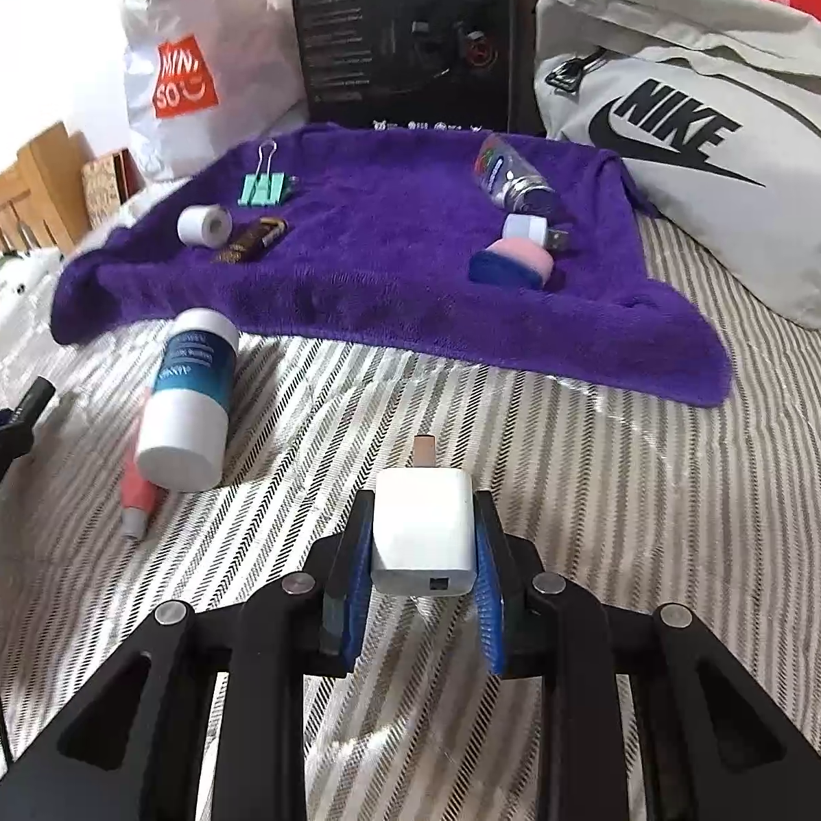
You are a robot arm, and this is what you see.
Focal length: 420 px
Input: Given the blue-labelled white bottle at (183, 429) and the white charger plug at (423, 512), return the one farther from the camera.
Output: blue-labelled white bottle
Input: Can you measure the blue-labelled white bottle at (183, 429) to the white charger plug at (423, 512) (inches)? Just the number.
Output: 3.6
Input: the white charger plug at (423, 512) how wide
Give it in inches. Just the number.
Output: 1.0
